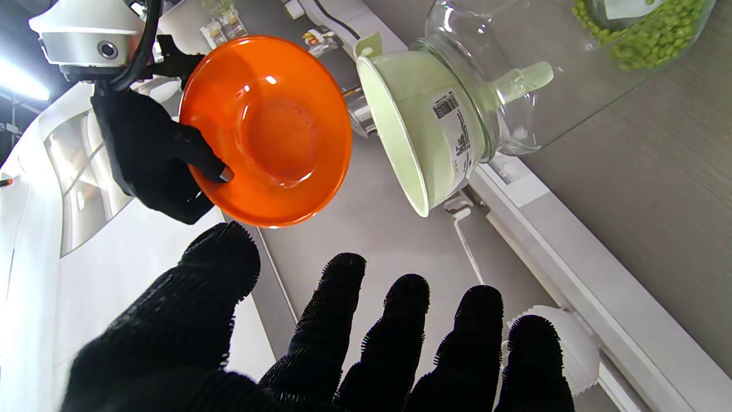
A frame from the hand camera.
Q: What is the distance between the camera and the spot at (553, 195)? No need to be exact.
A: approx. 0.48 meters
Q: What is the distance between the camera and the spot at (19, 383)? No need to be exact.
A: approx. 0.59 meters
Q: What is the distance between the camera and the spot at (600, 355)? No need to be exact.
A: approx. 0.38 meters
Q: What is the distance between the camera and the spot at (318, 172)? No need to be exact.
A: approx. 0.35 meters
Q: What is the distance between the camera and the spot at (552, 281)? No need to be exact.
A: approx. 0.43 meters
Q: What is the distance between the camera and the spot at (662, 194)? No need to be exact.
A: approx. 0.28 meters
